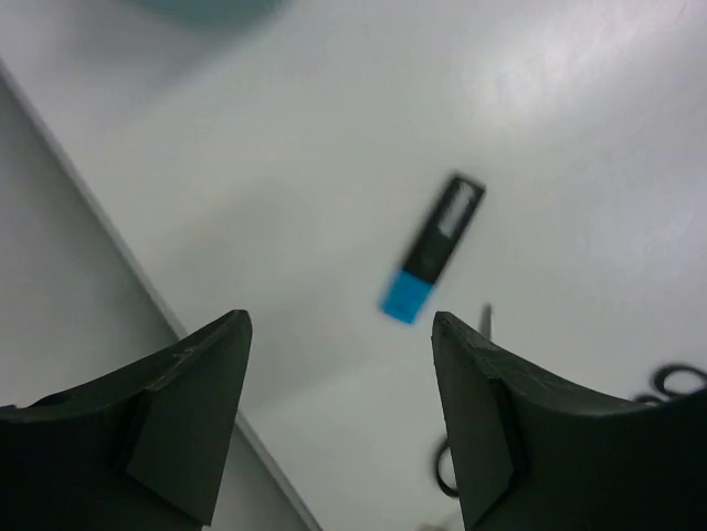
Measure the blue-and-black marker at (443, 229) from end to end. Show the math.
True size ≈ 10.6 cm
Opposite edges: (394, 316), (471, 181)
Size in pixels = √((471 − 394)² + (316 − 181)²) = 155 px
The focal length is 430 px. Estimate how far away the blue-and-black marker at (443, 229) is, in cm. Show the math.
Distance from the camera = focal length × true size / size in pixels = 430 × 10.6 / 155 = 29.4 cm
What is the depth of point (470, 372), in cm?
10.1
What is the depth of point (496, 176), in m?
0.276
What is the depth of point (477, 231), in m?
0.287
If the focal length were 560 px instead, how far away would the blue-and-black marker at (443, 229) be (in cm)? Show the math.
Distance from the camera = focal length × true size / size in pixels = 560 × 10.6 / 155 = 38.3 cm
